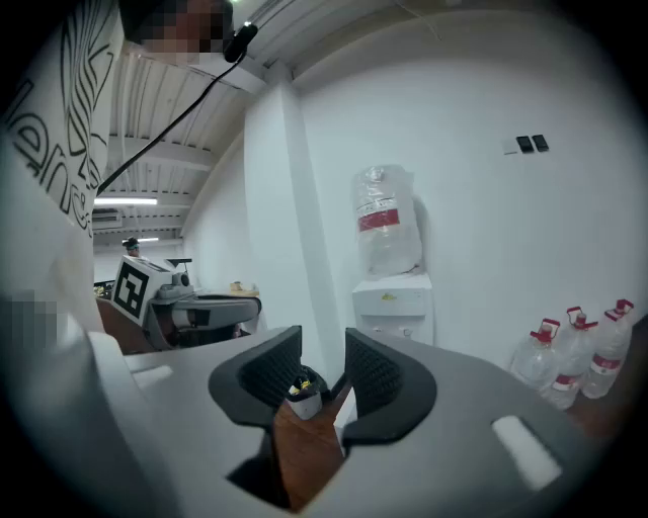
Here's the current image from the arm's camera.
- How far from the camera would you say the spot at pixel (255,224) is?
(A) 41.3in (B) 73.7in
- (A) 41.3in
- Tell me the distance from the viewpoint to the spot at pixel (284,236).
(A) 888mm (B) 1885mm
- (A) 888mm
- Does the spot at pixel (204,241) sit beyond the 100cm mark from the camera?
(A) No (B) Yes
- (B) Yes
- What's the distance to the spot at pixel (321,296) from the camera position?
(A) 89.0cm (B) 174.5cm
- (A) 89.0cm
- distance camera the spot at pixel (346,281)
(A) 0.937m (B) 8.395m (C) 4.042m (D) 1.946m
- (A) 0.937m
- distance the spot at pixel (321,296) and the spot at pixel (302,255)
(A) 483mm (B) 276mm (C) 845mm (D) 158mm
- (B) 276mm
